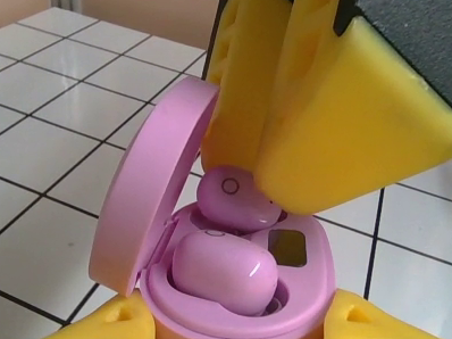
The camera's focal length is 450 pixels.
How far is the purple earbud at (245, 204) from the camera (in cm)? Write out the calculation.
Actual span ≈ 2.0 cm
Edges: (200, 182), (276, 220)
Span in the image = √((276 − 200)² + (220 − 182)²) = 85 px
Depth = focal length × actual span / span in the image = 450 × 2.0 / 85 = 10.6 cm
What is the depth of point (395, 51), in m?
0.076
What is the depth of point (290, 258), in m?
0.095
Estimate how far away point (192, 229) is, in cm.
9.8
